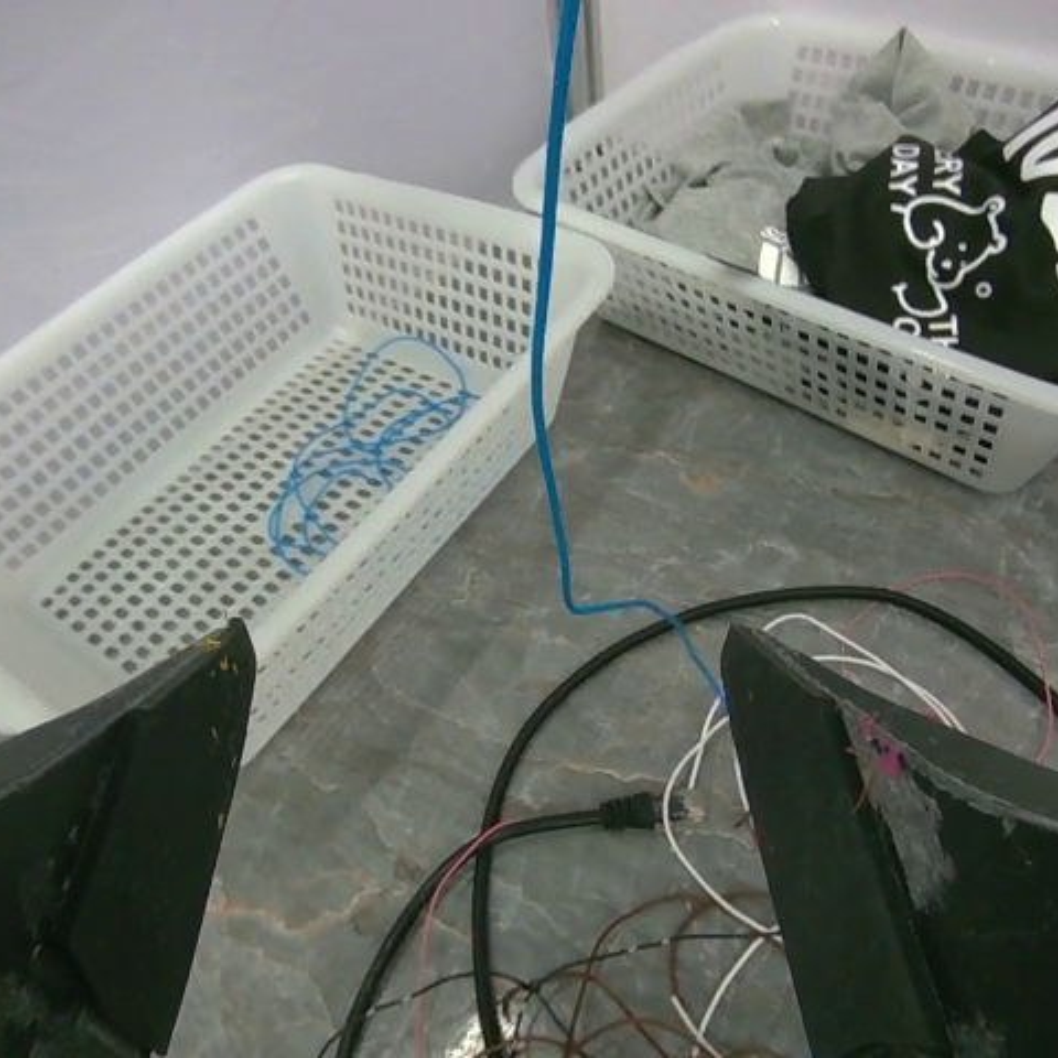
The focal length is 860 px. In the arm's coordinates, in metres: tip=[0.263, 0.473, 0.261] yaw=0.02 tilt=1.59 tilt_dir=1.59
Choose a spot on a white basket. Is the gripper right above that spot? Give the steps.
White basket: pixel (58, 527)
Spot straight below the gripper: (583, 996)
Gap right in the image: about -0.283 m
Gap up in the image: about 0.249 m
Image right, in the arm's axes = (cos(yaw), sin(yaw)) = (cos(0.02), sin(0.02)) = (1.000, 0.020)
Image up, in the arm's axes = (-sin(yaw), cos(yaw)) = (-0.020, 1.000)
Move = gap right * image right + gap up * image up = -0.283 * (1.000, 0.020) + 0.249 * (-0.020, 1.000) = (-0.288, 0.243) m
Target = tip + move = (0.263, 0.473) + (-0.288, 0.243) = (-0.025, 0.716) m
Distance to move = sqrt((-0.288)^2 + 0.243^2) = 0.377 m
Lined up (within 0.02 m)? 0.377 >= 0.02, so no
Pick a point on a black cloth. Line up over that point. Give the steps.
Black cloth: pixel (1039, 252)
Spot straight below the gripper: (583, 996)
Gap right in the image: about 0.229 m
Gap up in the image: about 0.255 m
Image right, in the arm's axes = (cos(yaw), sin(yaw)) = (cos(0.02), sin(0.02)) = (1.000, 0.020)
Image up, in the arm's axes = (-sin(yaw), cos(yaw)) = (-0.020, 1.000)
Move = gap right * image right + gap up * image up = 0.229 * (1.000, 0.020) + 0.255 * (-0.020, 1.000) = (0.224, 0.260) m
Target = tip + move = (0.263, 0.473) + (0.224, 0.260) = (0.487, 0.733) m
Distance to move = sqrt(0.224^2 + 0.260^2) = 0.343 m
Lined up before the move (within 0.02 m)? 0.343 >= 0.02, so no
